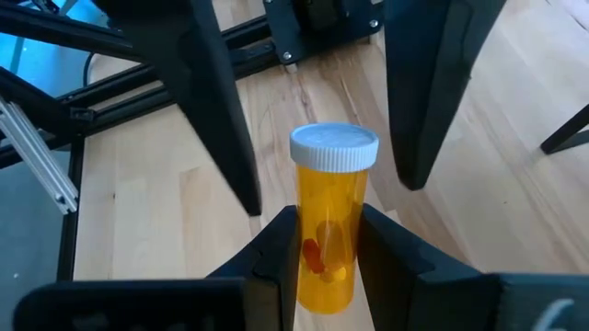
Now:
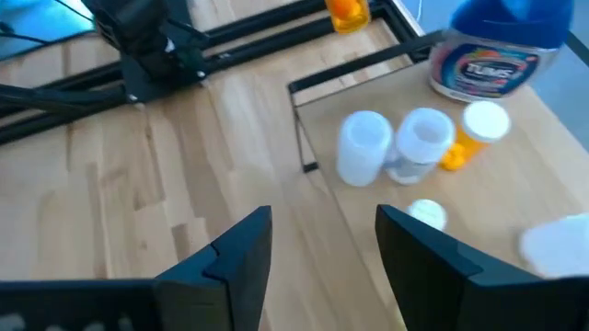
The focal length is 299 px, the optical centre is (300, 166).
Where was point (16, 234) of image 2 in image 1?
[160, 216]
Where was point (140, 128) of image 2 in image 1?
[293, 94]
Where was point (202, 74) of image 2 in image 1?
[375, 23]
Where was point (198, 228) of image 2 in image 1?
hidden
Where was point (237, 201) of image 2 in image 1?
[443, 190]
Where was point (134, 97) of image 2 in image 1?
[289, 56]
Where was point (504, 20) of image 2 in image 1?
out of view
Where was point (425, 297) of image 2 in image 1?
on the gripper
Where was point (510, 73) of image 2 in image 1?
out of view
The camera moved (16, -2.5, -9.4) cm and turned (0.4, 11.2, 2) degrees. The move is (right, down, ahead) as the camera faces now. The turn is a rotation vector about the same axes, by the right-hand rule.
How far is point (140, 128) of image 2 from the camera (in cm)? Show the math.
Same point in image 1: (293, 94)
Lens distortion: small
With the camera's turn undone = (293, 94) rotated by (-0.4, -11.2, -2) degrees = (231, 96)
Parallax in x = 231 - 140 = 91 px
Pixels from centre = 231 - 300 = -69 px
Depth = (focal length * move right - pixels from centre * move ahead) / parallax = (299 * 16 - (-69) * (-9.4)) / 91 = (4784 - 648.6) / 91 = 4135.4 / 91 = 45.4 cm
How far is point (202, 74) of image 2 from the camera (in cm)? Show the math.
Same point in image 1: (375, 23)
Lens distortion: small
With the camera's turn undone = (375, 23) rotated by (-0.4, -11.2, -2) degrees = (310, 28)
Parallax in x = 310 - 202 = 108 px
Pixels from centre = 310 - 300 = 10 px
Depth = (focal length * move right - pixels from centre * move ahead) / parallax = (299 * 16 - 10 * (-9.4)) / 108 = (4784 - (-94)) / 108 = 4878 / 108 = 45.2 cm
